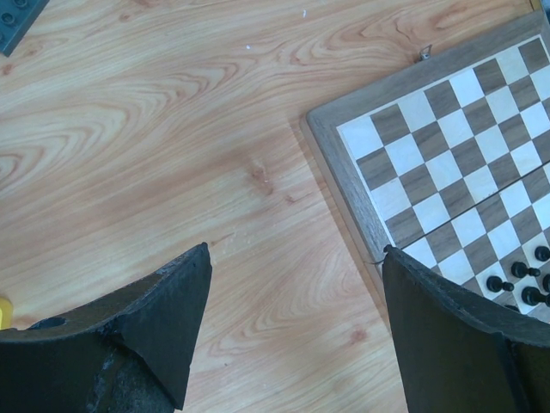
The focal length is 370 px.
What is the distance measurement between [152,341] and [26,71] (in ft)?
0.971

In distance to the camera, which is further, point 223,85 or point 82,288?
point 223,85

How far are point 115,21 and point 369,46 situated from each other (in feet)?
0.738

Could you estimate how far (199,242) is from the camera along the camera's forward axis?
0.317 meters

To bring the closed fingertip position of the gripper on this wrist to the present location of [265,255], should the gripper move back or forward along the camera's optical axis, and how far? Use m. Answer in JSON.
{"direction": "forward", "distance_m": 0.178}

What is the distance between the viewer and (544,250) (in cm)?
34.8

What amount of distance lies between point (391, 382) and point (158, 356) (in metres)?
0.313

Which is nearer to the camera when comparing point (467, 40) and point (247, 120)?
point (247, 120)

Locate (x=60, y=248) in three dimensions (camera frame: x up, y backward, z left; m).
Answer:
(-0.032, -0.297, 0.166)

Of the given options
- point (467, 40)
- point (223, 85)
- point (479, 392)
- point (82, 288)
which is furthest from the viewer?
point (467, 40)

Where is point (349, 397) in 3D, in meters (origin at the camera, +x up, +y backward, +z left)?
(-0.176, -0.335, -0.069)

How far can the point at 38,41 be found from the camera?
0.301 metres

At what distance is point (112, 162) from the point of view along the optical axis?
1.007 feet

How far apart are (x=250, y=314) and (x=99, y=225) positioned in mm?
143

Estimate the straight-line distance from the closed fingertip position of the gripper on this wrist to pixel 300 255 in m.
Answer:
0.186

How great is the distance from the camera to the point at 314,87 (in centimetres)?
34.2

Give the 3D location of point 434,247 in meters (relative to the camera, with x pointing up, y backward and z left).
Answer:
(-0.037, -0.330, -0.146)

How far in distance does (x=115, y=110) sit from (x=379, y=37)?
25.1cm

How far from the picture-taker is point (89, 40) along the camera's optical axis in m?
0.308

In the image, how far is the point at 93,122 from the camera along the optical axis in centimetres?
30.6

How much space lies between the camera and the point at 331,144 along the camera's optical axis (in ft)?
1.038

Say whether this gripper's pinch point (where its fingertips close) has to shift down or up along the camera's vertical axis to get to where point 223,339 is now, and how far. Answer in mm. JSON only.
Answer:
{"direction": "down", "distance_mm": 94}

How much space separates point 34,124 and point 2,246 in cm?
9.6

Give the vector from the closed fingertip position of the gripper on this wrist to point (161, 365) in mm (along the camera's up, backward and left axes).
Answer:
(-22, 52, 38)

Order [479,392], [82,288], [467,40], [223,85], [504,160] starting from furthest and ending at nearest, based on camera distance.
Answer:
[467,40]
[504,160]
[223,85]
[82,288]
[479,392]

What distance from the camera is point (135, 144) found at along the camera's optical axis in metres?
0.311

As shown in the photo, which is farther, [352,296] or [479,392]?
[352,296]
